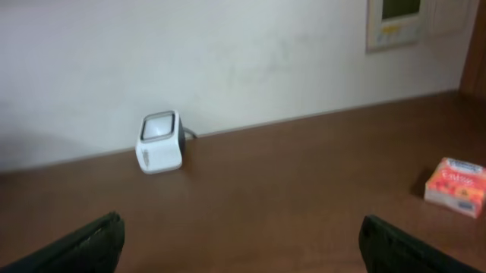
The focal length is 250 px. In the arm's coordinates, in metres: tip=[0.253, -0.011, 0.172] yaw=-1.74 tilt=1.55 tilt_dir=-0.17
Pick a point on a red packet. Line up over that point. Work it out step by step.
Red packet: pixel (456, 183)
Going straight down, the gripper lands: below the picture
Error right in the picture ≈ 0.242 m
Error up in the picture ≈ 0.179 m
Picture right, in the arm's axes = (cos(yaw), sin(yaw)) = (cos(-1.74), sin(-1.74)) = (-0.168, -0.986)
Picture up, in the arm's axes = (-sin(yaw), cos(yaw)) = (0.986, -0.168)
Move = error right * picture right + error up * picture up = 0.242 * (-0.168, -0.986) + 0.179 * (0.986, -0.168) = (0.136, -0.269) m
New position = tip + move = (0.253, -0.011) + (0.136, -0.269) = (0.389, -0.280) m
Length of the move = sqrt(0.136^2 + (-0.269)^2) = 0.301 m
Lined up already (within 0.02 m)? 0.301 >= 0.02, so no
